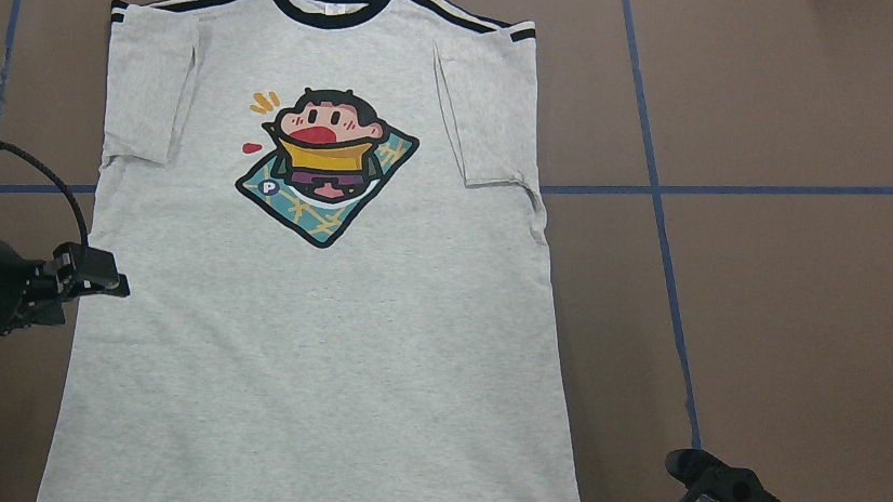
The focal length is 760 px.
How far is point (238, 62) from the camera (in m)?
0.95
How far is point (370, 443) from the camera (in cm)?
79.2
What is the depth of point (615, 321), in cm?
85.2
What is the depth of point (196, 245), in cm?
86.7
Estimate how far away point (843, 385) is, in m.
0.82
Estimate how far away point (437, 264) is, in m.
0.86
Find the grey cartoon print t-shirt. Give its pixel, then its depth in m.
(319, 202), 0.885 m
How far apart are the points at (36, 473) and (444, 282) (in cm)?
47.9
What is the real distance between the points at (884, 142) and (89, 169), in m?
0.97
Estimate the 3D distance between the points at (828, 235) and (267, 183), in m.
0.66
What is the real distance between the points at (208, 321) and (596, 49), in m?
0.61
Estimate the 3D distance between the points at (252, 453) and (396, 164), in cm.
37.7
